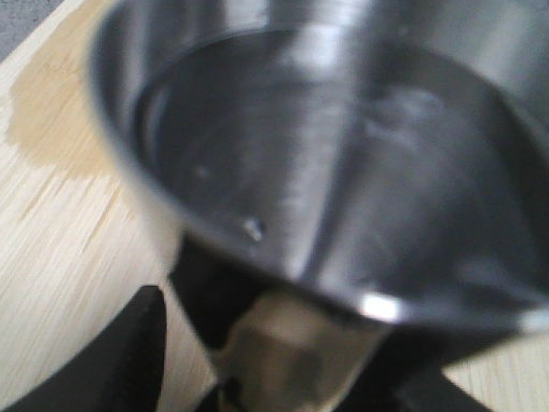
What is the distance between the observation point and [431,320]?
89mm

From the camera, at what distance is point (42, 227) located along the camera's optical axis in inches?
6.71

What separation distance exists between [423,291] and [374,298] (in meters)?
0.04

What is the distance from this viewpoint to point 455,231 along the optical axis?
127 mm

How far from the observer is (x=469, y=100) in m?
0.13

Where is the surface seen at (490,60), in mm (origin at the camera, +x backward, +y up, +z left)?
(-128, 35, -51)

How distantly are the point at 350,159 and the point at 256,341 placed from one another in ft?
0.18

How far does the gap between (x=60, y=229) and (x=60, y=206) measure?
0.01m

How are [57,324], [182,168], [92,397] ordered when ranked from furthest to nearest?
1. [57,324]
2. [182,168]
3. [92,397]

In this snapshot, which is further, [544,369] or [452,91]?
[544,369]

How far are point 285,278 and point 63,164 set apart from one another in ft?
0.47

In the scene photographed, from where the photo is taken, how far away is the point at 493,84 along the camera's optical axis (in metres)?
0.13

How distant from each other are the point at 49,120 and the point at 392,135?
143mm

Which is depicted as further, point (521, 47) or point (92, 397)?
point (521, 47)

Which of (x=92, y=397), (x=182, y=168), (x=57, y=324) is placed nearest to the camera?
(x=92, y=397)

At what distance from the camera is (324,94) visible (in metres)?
0.12

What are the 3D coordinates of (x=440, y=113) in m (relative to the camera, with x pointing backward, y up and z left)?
(-0.127, 0.022, -0.039)

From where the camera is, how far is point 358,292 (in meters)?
0.09

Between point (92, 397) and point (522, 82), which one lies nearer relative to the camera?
point (92, 397)

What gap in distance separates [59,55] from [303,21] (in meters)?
0.16

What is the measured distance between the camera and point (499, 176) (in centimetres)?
13.0

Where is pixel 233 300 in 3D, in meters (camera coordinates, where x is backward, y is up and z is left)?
(-0.077, -0.013, 0.006)

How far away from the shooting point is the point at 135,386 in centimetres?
8.7
